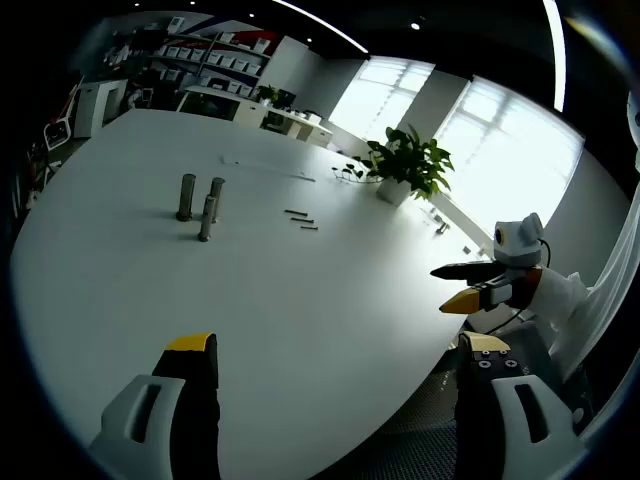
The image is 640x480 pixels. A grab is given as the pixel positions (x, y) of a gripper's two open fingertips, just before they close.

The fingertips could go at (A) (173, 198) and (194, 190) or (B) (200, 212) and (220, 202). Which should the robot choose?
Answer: A

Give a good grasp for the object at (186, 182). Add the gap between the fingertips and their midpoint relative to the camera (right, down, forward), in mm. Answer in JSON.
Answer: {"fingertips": [[170, 196], [201, 193]], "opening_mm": 49, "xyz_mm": [-205, -68, 237]}

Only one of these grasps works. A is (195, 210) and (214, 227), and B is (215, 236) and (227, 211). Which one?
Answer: A

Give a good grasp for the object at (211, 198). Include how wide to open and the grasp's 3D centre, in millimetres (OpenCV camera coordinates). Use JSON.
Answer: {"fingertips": [[194, 216], [219, 220]], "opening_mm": 36, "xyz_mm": [-160, -32, 233]}

